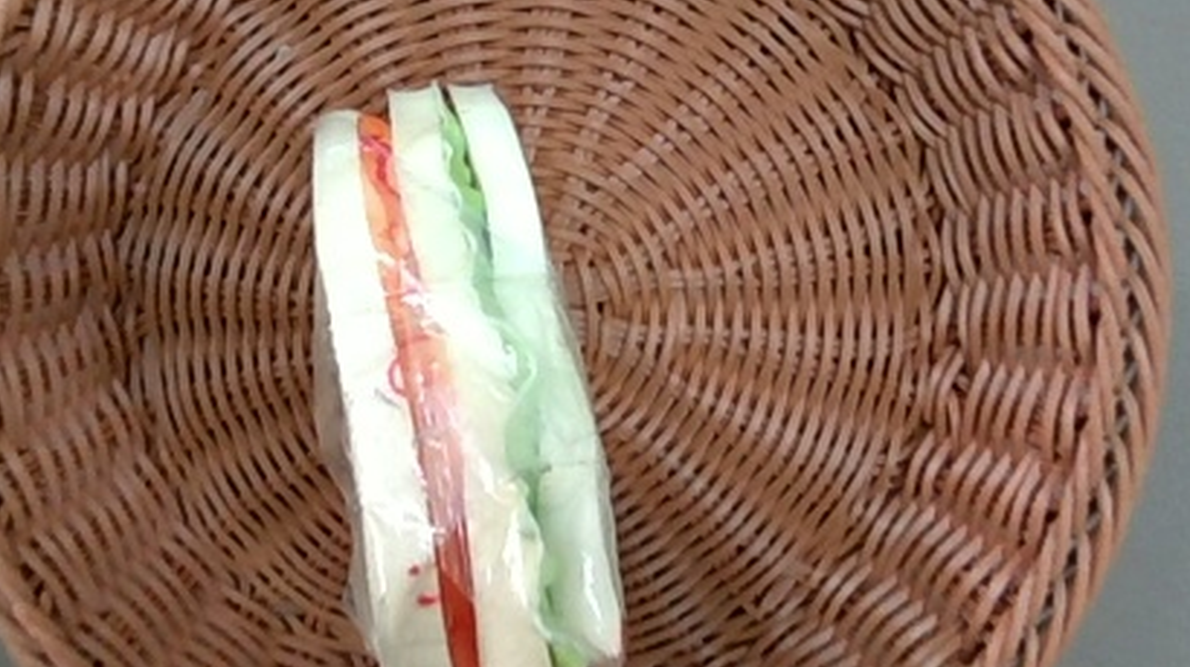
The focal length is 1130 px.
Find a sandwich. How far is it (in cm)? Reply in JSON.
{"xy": [483, 584], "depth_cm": 20.6}
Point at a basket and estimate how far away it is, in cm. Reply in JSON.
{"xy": [811, 79], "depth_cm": 29.0}
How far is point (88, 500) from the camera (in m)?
0.292
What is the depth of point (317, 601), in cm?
31.1
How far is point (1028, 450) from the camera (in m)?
0.269
